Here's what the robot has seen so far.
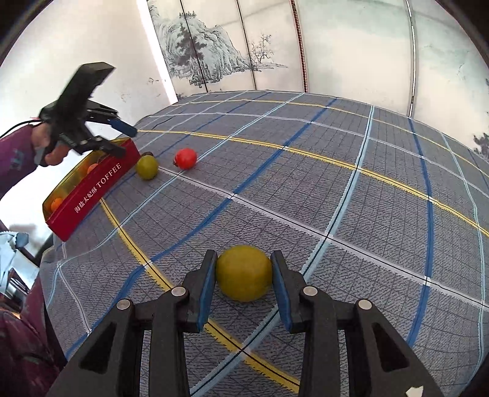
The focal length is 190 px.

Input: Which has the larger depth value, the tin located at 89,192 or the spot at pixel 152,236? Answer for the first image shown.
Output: The tin located at 89,192.
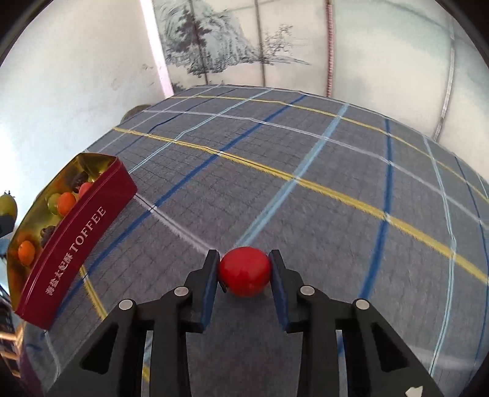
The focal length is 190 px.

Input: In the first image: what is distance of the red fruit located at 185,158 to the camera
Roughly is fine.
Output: 243 mm.
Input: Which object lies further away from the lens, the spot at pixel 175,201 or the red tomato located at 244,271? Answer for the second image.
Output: The spot at pixel 175,201.
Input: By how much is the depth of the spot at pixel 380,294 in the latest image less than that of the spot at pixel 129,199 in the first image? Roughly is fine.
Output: 139 mm.
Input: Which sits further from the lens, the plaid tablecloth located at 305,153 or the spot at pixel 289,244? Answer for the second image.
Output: The plaid tablecloth located at 305,153.
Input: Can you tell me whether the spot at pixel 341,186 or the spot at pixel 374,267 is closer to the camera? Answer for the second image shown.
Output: The spot at pixel 374,267.
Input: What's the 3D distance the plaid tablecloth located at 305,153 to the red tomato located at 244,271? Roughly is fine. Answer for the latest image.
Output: 176 mm.
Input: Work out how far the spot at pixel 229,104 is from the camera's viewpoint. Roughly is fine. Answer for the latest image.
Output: 369 mm.
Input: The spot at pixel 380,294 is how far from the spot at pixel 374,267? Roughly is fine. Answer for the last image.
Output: 22 mm.
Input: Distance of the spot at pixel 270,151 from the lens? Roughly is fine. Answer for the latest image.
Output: 228 mm.
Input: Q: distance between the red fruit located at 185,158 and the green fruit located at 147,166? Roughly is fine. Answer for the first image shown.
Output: 65 mm.
